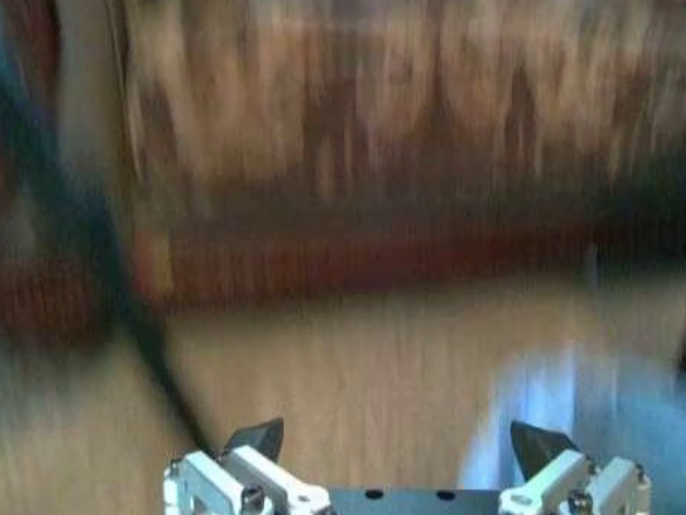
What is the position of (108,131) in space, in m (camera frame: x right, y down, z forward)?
(-0.360, -0.146, 0.784)

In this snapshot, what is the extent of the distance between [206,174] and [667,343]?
896 mm

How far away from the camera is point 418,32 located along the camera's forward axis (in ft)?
2.619

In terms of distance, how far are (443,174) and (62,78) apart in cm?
62.9

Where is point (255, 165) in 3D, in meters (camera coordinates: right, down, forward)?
(-0.145, -0.116, 0.844)

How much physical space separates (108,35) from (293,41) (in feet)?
0.870

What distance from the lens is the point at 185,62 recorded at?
74.8cm

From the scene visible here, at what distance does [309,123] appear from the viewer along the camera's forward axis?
805 millimetres

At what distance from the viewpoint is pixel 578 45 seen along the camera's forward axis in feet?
2.757

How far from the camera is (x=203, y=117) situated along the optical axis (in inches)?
30.33

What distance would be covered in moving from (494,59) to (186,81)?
0.496m

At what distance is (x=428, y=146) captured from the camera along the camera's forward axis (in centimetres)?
88.3

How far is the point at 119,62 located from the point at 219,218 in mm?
231

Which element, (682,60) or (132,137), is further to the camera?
(682,60)

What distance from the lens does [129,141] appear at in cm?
79.9

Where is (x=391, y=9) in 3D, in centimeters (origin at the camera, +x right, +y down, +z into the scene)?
(7.8, -29.5, 78.1)

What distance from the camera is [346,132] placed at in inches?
32.84

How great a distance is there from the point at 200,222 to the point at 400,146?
1.183 feet

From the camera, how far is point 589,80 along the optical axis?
857 mm

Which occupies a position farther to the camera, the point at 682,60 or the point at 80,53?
the point at 682,60
